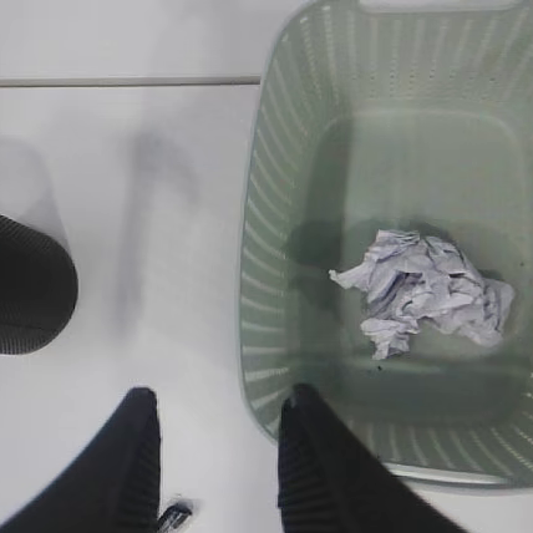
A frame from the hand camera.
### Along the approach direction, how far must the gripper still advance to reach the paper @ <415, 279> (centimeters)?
Still 17.0 centimeters.

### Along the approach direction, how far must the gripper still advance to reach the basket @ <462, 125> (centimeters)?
Still 24.4 centimeters.

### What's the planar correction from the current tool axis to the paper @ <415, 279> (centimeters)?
Shift 10.1 centimeters right and 5.3 centimeters down.

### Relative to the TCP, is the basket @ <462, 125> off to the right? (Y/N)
Y

